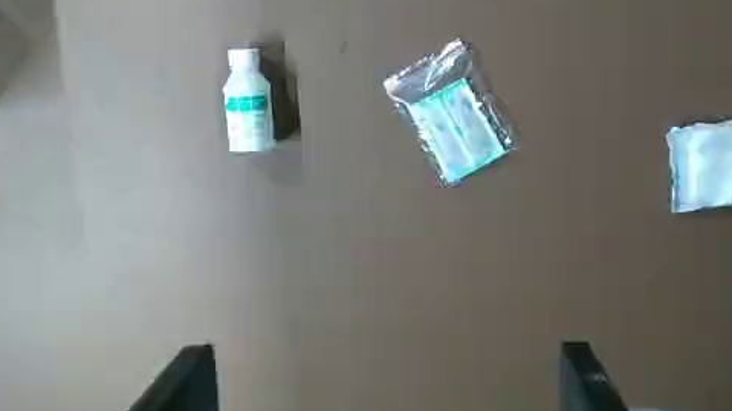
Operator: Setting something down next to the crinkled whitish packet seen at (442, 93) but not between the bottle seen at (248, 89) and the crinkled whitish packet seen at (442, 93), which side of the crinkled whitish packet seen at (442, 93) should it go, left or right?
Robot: right
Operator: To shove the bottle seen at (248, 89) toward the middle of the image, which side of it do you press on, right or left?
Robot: left
